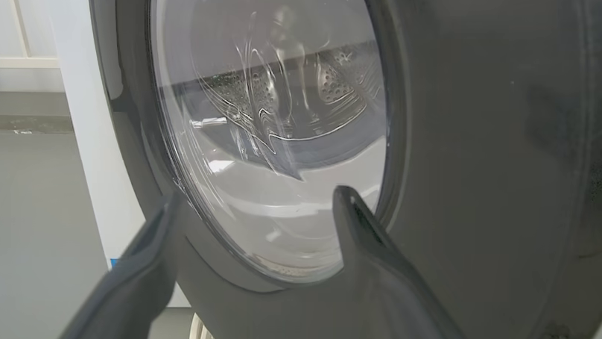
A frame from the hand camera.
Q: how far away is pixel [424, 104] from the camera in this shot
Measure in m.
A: 0.12 m
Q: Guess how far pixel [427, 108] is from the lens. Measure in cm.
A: 12 cm
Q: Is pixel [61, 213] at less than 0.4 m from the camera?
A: nope
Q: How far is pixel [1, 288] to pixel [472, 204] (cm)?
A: 85 cm
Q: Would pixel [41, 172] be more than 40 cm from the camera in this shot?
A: yep
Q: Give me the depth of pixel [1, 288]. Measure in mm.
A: 659 mm
